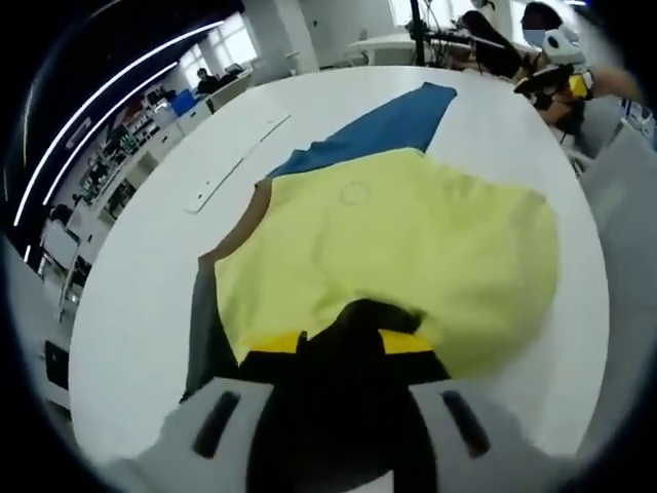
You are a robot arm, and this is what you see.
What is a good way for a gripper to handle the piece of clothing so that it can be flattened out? Pinch the fabric gently by an edge and pull it outward slowly so it smooths out without bunching up.
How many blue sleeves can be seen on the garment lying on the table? One blue sleeve can be seen on the garment.
The yellow garment at (410, 258) from the spot at (379, 129), distance? 0.218 meters
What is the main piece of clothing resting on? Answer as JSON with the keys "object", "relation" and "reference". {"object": "yellow garment", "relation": "on", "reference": "white table"}
